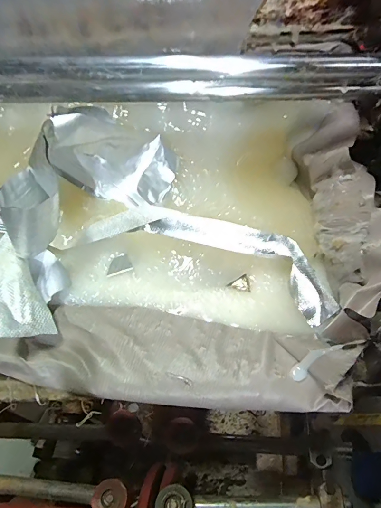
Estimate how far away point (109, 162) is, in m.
0.289
